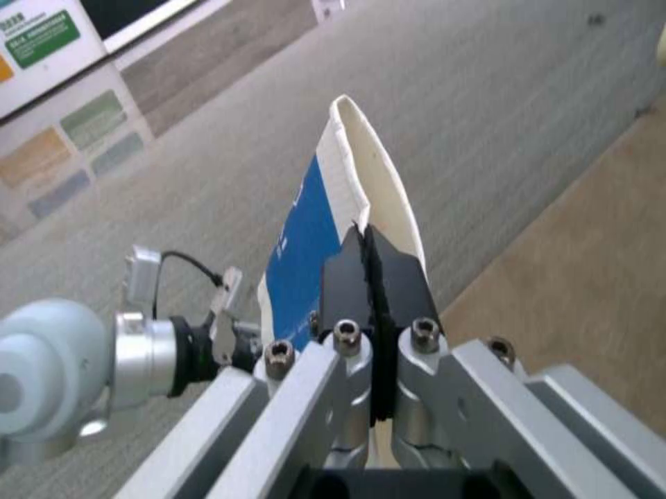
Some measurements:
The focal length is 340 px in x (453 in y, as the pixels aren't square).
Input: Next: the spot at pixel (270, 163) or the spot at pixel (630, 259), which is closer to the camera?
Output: The spot at pixel (630, 259).
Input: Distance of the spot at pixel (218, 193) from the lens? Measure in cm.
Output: 152.5 centimetres.
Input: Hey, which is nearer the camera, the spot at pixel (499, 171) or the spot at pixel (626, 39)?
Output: The spot at pixel (499, 171).
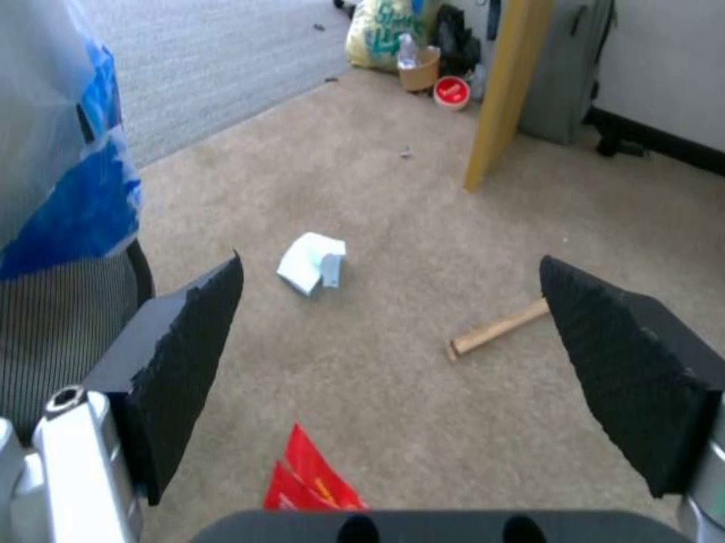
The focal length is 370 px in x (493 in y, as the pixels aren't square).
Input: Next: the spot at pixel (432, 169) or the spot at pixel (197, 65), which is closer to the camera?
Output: The spot at pixel (432, 169).
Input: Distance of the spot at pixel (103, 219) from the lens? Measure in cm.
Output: 22.8 centimetres.
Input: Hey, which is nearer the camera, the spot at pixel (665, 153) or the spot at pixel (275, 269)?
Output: The spot at pixel (275, 269).
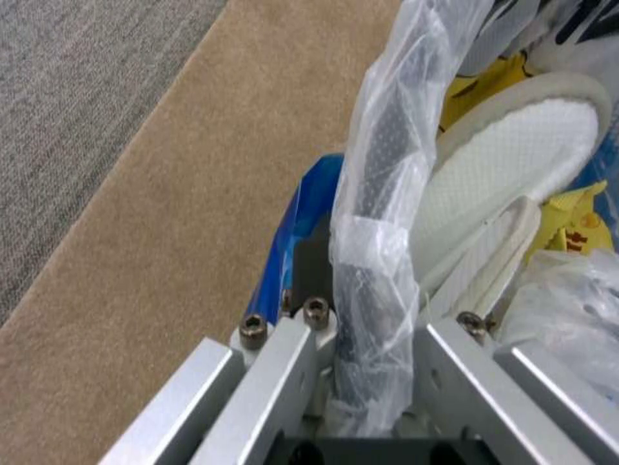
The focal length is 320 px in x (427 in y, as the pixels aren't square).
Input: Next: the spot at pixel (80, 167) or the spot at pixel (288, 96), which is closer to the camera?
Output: The spot at pixel (80, 167).
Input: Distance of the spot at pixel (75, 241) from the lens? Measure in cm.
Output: 39.6 centimetres.
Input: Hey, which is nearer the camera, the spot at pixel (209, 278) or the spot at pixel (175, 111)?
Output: The spot at pixel (209, 278).
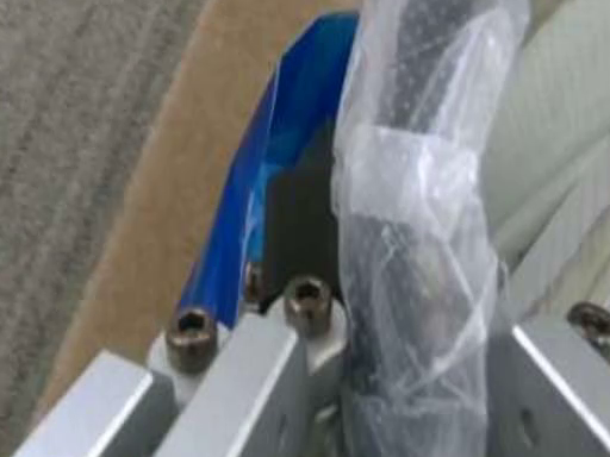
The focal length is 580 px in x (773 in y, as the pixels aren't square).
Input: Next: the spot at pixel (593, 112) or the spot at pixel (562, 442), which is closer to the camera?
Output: The spot at pixel (562, 442).
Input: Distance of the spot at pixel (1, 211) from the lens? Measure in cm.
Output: 40.5 centimetres.
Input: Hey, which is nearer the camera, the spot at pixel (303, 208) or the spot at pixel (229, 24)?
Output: The spot at pixel (303, 208).
